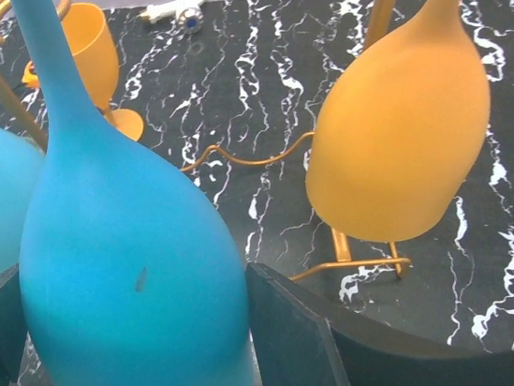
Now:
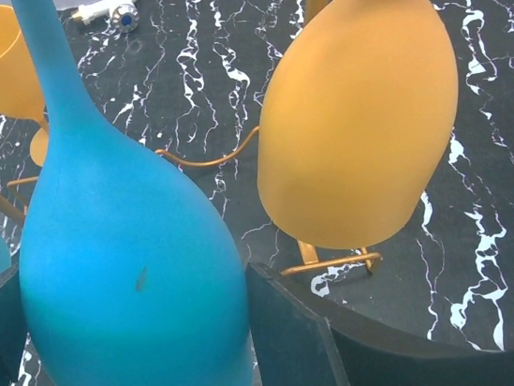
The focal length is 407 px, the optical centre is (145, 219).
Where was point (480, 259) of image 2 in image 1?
[509, 276]
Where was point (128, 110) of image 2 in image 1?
[185, 106]
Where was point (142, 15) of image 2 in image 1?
[206, 19]
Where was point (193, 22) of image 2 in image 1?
[254, 29]
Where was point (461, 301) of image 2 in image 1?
[484, 313]
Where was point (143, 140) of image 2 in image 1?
[197, 135]
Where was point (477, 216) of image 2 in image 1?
[511, 237]
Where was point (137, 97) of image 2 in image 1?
[194, 96]
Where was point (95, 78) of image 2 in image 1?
[156, 74]
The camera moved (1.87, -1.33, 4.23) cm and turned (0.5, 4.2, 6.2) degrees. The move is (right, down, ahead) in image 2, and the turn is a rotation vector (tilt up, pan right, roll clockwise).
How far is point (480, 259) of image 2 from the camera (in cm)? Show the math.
Same point in image 1: (509, 276)
Lens distortion: too large to triangulate
Estimated depth ≈ 34.2 cm
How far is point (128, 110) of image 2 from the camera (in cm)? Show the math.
Same point in image 1: (185, 106)
Lens distortion: small
Without the rotation = (185, 106) rotated by (-0.5, -4.2, -6.2) degrees = (143, 108)
Disparity in x = 143 - 128 = 15 px
Pixels from centre = 143 - 145 = -2 px
Depth = (focal length · move right - pixels from centre · move ahead) / disparity = (407 · 1.87 - (-2) · 4.23) / 15 = (761.09 - (-8.46)) / 15 = 769.55 / 15 = 51.3 cm
